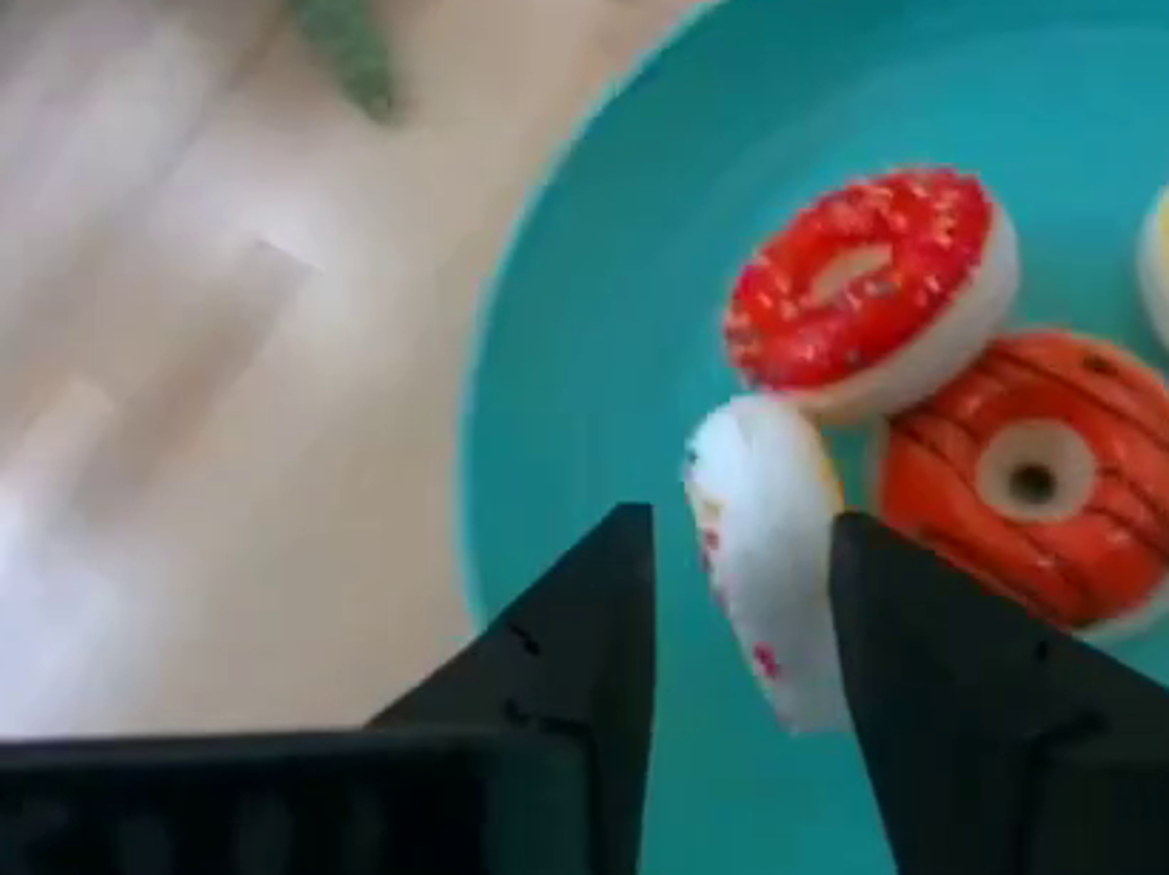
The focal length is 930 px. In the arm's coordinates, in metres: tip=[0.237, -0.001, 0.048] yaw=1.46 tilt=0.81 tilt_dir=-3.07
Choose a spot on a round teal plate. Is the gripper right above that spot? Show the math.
Round teal plate: at (605, 297)
Spot straight below the gripper: (760, 563)
Gap right in the picture ≈ -0.030 m
Gap up in the picture ≈ 0.061 m
Picture right, in the arm's axes = (cos(yaw), sin(yaw)) = (cos(1.46), sin(1.46)) = (0.111, 0.994)
Picture up, in the arm's axes = (-sin(yaw), cos(yaw)) = (-0.994, 0.111)
Move = gap right * picture right + gap up * picture up = -0.030 * (0.111, 0.994) + 0.061 * (-0.994, 0.111) = (-0.064, -0.023) m
New position = tip + move = (0.237, -0.001) + (-0.064, -0.023) = (0.173, -0.024) m
Distance to move = sqrt((-0.064)^2 + (-0.023)^2) = 0.068 m
Lined up (within 0.02 m)? 0.068 >= 0.02, so no
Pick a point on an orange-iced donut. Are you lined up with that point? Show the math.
Orange-iced donut: at (1047, 474)
Spot straight below the gripper: (760, 563)
Gap right in the picture ≈ 0.041 m
Gap up in the picture ≈ 0.017 m
Picture right, in the arm's axes = (cos(yaw), sin(yaw)) = (cos(1.46), sin(1.46)) = (0.111, 0.994)
Picture up, in the arm's axes = (-sin(yaw), cos(yaw)) = (-0.994, 0.111)
Move = gap right * picture right + gap up * picture up = 0.041 * (0.111, 0.994) + 0.017 * (-0.994, 0.111) = (-0.012, 0.043) m
New position = tip + move = (0.237, -0.001) + (-0.012, 0.043) = (0.225, 0.042) m
Distance to move = sqrt((-0.012)^2 + 0.043^2) = 0.045 m
Lined up (within 0.02 m)? 0.045 >= 0.02, so no
